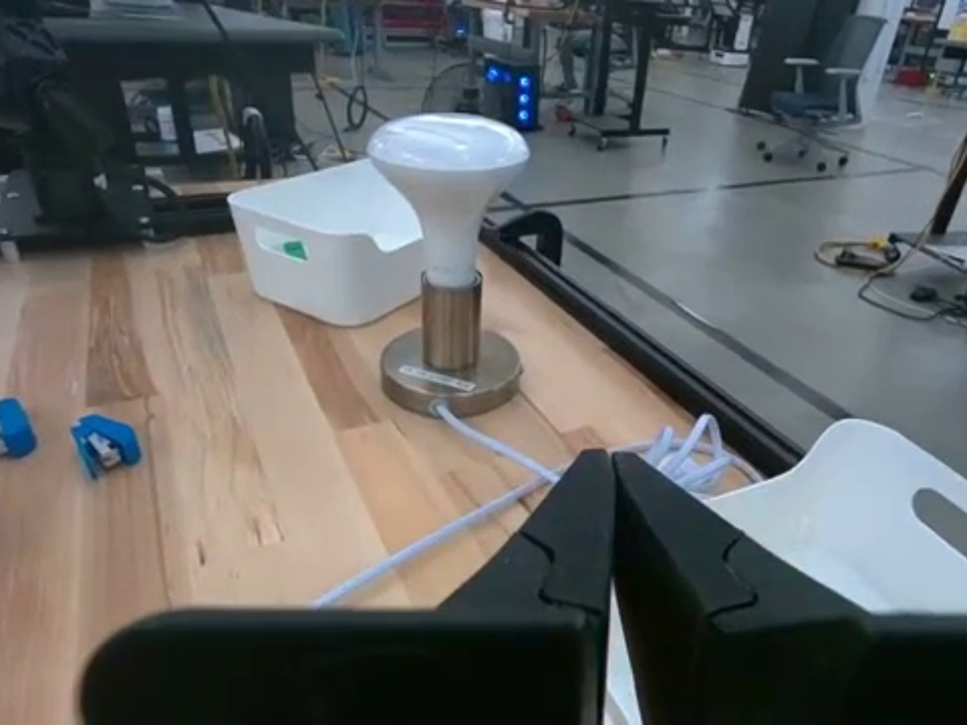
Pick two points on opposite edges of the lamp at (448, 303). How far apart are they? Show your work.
Actual size ≈ 17.6 cm
Endpoints: (448, 115), (448, 405)
Size in pixels = 405 - 115 = 290 px
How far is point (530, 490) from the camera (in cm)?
37.4
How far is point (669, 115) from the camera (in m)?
5.313
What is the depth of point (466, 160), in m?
0.360
